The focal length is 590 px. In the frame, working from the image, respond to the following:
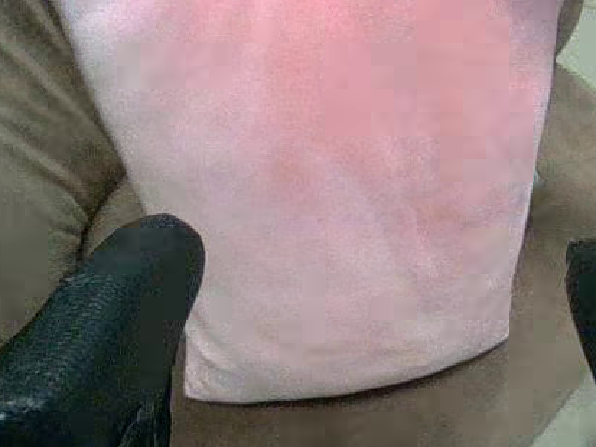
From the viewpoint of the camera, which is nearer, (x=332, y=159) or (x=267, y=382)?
(x=332, y=159)

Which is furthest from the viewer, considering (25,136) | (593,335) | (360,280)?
(25,136)

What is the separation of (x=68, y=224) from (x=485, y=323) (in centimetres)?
42.2

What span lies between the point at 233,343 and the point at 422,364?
0.147 m

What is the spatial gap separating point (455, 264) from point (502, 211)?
0.151 ft

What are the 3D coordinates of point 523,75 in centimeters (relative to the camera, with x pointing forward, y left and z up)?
(30.6, -12.0, 7.9)

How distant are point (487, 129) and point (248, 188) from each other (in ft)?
0.437

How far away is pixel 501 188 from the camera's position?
34.3 centimetres

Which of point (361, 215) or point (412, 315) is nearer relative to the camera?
point (361, 215)

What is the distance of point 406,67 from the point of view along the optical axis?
28.9 cm

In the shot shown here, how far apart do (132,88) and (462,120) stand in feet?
0.559

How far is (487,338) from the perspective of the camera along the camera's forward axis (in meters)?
0.468

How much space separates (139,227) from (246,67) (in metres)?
0.206

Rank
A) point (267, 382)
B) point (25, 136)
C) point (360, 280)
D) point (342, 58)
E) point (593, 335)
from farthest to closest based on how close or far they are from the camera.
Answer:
point (25, 136)
point (267, 382)
point (360, 280)
point (342, 58)
point (593, 335)

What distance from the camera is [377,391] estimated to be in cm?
49.6

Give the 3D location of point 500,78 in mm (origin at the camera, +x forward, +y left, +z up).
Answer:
(302, -106, 76)

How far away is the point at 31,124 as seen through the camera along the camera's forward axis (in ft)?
1.933

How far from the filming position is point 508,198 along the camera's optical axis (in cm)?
35.1

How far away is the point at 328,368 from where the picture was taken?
16.94 inches

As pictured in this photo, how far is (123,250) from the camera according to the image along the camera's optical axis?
0.271 feet

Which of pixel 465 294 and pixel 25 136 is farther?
pixel 25 136

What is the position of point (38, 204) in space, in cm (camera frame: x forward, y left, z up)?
(58.0, 24.8, 1.9)

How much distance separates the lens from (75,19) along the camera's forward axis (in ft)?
0.920
